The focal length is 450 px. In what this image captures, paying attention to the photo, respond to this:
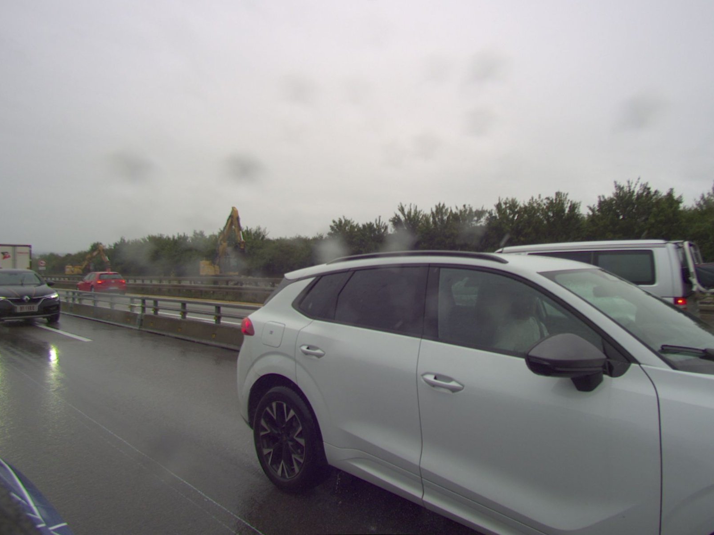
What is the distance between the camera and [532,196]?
39.7m

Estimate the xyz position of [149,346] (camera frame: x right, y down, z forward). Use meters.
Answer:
(-5.10, 1.88, 11.19)

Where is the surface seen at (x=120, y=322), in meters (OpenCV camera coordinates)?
(-6.43, 1.46, 12.39)

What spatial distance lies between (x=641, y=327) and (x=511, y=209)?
129 ft

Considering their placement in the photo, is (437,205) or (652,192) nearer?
(652,192)

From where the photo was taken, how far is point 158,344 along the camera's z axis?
1104cm

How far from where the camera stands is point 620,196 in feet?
111

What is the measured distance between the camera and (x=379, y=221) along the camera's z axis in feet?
173

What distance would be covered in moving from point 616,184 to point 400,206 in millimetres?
21498

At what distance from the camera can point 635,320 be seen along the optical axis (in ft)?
9.55

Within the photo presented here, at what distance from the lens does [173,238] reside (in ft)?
264

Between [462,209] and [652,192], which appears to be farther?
[462,209]

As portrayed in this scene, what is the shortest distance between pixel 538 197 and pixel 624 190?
22.2ft

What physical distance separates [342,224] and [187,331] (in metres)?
46.9

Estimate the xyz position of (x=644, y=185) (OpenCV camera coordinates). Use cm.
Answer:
(2147, -597, 3236)

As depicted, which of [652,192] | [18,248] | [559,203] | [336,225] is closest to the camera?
[652,192]

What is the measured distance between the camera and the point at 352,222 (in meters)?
54.8

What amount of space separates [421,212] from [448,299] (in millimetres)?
46110

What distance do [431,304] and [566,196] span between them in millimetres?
38568

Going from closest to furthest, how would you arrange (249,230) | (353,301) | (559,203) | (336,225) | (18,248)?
(353,301) < (559,203) < (18,248) < (336,225) < (249,230)

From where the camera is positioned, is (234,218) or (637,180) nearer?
(637,180)

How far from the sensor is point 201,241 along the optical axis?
7780cm

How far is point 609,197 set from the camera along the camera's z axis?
113 ft
